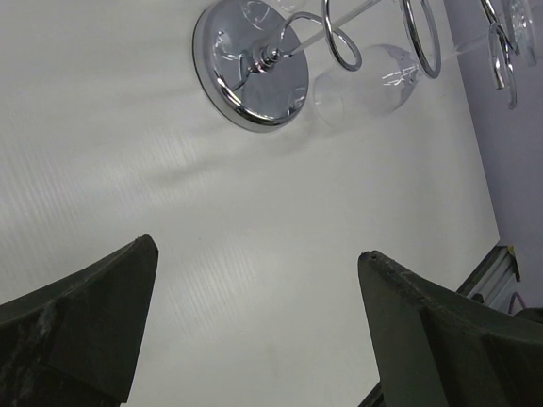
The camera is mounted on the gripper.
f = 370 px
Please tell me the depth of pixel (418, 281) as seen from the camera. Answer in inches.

4.2 in

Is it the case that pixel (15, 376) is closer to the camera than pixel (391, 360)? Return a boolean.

true

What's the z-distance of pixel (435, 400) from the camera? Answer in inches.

3.2 in

